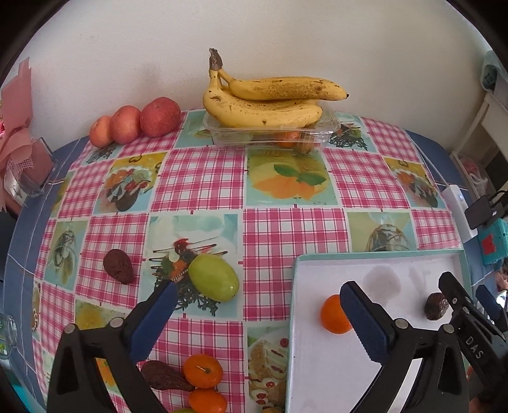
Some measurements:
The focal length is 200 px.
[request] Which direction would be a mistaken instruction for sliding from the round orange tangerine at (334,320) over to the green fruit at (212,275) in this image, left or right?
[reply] right
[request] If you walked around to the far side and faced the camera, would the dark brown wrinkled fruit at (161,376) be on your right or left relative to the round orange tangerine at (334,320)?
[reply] right
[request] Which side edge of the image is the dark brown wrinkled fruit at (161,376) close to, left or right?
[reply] left
